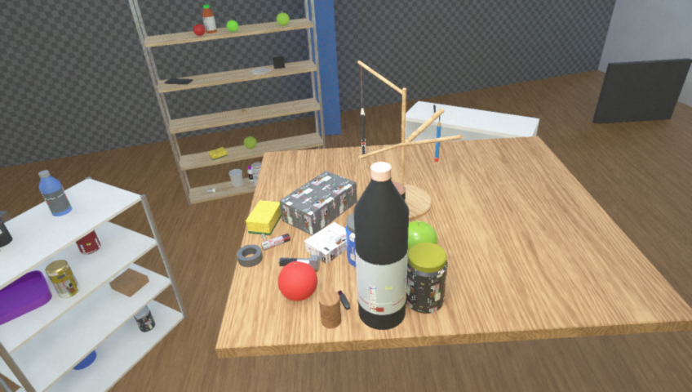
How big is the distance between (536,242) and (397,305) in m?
0.394

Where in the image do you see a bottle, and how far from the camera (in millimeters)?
(381, 251), 704 millimeters

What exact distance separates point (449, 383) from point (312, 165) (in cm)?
98.7

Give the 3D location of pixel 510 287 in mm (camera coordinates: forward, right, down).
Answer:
(876, 320, 179)

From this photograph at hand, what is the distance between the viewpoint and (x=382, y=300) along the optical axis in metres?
0.765

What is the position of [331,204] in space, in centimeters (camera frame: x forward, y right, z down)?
(105.9, -3.4, 2.0)

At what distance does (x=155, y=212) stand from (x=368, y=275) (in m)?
2.292

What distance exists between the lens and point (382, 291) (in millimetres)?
752

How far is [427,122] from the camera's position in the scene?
1051 mm

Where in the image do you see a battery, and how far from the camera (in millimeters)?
(275, 242), 1005 millimeters

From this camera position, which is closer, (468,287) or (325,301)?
(325,301)

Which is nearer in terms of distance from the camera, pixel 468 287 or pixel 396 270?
pixel 396 270

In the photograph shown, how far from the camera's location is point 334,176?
113.8 centimetres

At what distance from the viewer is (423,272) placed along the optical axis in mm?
777

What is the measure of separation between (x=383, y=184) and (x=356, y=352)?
130.6 cm

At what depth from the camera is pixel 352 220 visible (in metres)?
0.908

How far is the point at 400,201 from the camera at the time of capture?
689 mm

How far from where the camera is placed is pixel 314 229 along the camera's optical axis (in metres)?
1.035

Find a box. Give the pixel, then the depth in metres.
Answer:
(327,242), 0.973 metres

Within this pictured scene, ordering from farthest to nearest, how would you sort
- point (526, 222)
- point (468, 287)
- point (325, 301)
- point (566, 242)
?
point (526, 222)
point (566, 242)
point (468, 287)
point (325, 301)

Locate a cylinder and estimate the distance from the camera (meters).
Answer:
(330, 309), 0.784 meters
